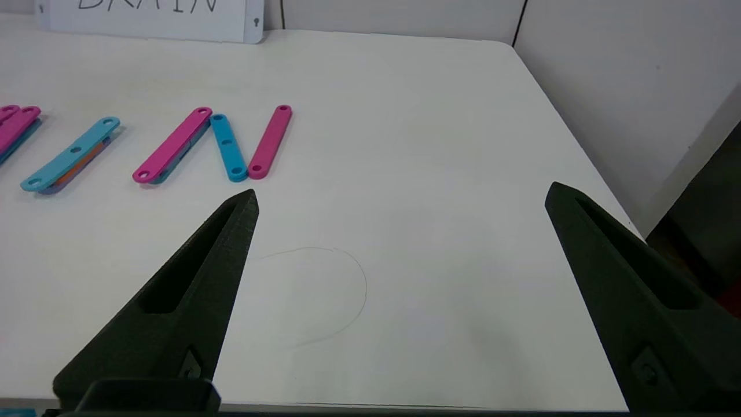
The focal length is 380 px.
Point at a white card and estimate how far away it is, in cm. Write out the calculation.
Position in the image: (150, 18)
Opposite edges: (38, 22), (263, 22)
Size in pixels = 263 - 38 = 225 px
True size ≈ 34.5 cm
Distance from the camera = focal length · true size / size in pixels = 380 · 34.5 / 225 = 58.3 cm
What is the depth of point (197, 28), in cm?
57.8
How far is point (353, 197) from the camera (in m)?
0.34
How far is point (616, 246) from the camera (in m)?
0.10
